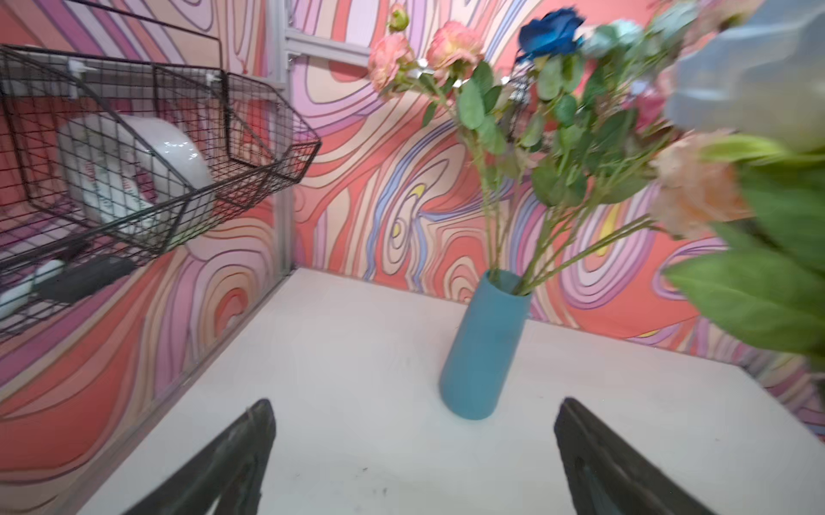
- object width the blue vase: 84mm
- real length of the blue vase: 223mm
